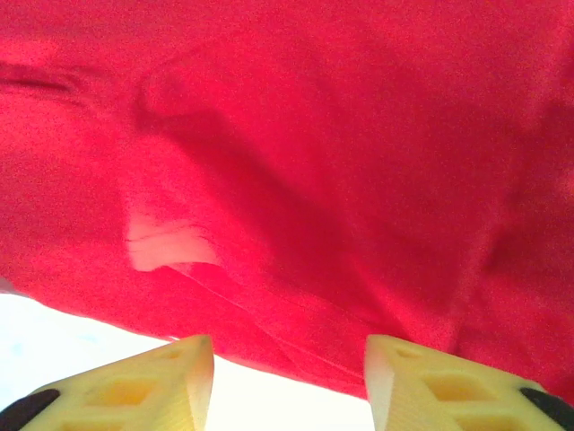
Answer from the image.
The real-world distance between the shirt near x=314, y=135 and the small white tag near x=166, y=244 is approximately four inches.
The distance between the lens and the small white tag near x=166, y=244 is seven inches.
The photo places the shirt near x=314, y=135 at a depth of six inches.
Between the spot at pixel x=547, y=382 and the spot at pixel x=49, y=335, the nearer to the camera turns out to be the spot at pixel x=547, y=382.
